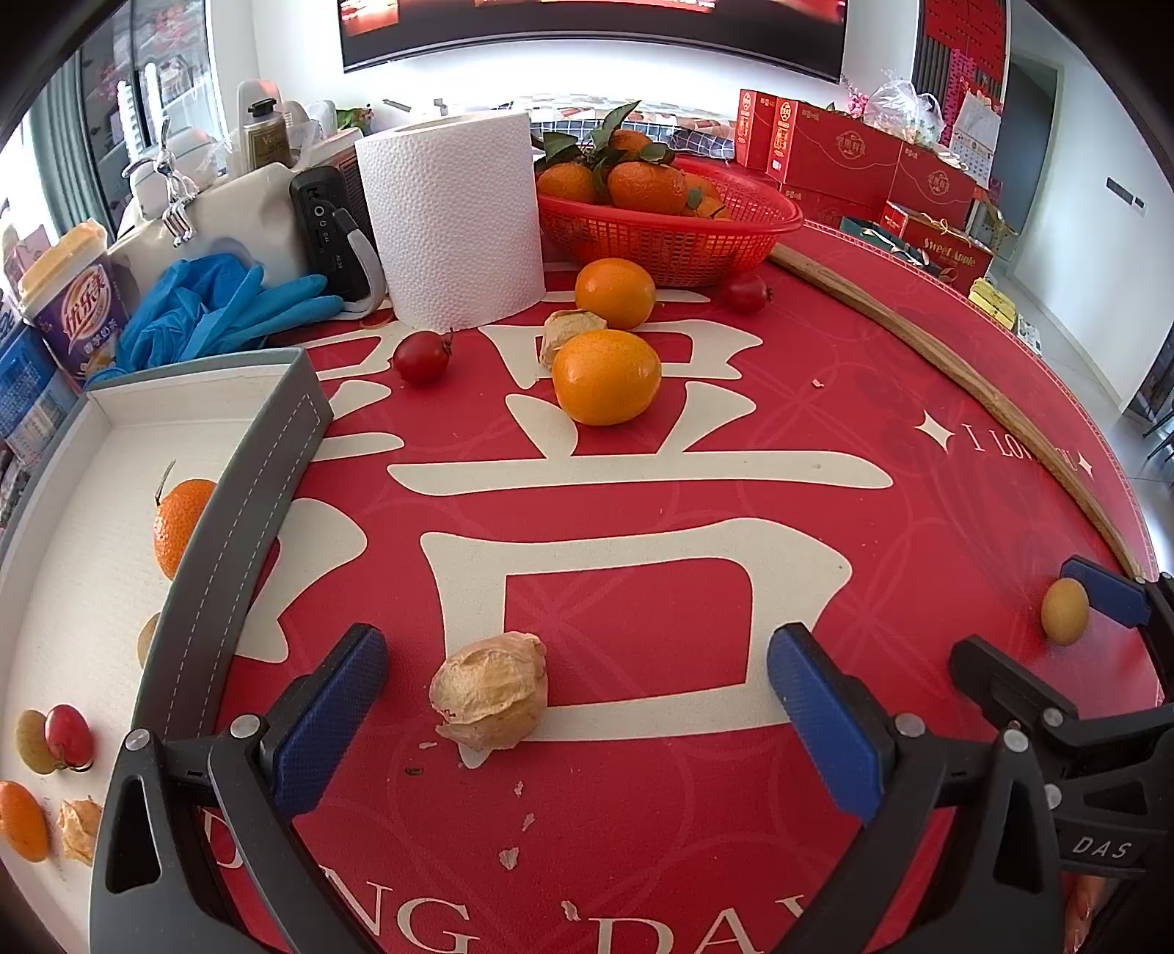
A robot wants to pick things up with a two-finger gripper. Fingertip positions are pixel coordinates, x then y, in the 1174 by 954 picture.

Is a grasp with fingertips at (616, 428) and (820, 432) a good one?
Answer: No

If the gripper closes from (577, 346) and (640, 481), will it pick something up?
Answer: No

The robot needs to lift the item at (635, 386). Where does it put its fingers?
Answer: [[517, 408], [690, 398]]

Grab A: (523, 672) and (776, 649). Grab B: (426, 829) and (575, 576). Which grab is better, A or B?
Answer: B

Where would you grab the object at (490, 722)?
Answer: [[412, 764], [568, 627]]

